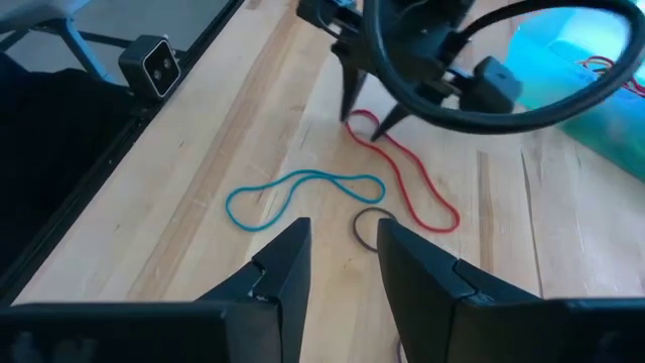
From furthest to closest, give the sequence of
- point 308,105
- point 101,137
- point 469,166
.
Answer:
point 101,137, point 308,105, point 469,166

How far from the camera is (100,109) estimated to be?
54.7cm

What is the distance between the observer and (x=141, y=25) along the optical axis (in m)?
1.847

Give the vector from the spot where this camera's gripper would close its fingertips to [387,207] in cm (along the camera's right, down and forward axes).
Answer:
(4.6, 0.4, 16.9)

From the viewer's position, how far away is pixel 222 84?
35.7 cm

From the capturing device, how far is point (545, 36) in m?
0.394

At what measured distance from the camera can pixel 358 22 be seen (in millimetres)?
265

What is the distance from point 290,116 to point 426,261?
278mm

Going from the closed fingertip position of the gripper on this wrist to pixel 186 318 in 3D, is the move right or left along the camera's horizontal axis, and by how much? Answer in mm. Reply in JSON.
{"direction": "left", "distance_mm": 24}

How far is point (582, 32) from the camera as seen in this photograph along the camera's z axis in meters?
0.414

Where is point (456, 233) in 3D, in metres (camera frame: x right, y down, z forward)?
(0.110, 0.043, 0.267)

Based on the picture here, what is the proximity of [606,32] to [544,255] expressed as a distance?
12.89 inches

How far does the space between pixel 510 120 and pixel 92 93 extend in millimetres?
656

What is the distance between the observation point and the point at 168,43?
31.9 cm

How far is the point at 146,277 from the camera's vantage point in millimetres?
235

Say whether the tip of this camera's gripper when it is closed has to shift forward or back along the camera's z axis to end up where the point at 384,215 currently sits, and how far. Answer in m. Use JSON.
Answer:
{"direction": "forward", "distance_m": 0.165}

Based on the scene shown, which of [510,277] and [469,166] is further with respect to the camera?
[469,166]

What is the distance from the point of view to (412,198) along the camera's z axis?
284 mm

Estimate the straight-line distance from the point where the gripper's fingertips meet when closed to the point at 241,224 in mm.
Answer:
172

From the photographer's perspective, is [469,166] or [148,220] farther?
[469,166]

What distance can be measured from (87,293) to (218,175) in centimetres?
12.7

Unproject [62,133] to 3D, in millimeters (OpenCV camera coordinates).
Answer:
(-408, -74, 513)

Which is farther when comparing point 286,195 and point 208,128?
point 208,128

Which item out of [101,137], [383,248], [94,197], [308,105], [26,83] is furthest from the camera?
[26,83]

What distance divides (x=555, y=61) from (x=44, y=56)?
213.2 cm

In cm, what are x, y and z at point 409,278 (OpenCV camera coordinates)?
(2.2, 2.4, 8.0)

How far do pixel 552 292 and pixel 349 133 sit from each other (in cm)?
21.1
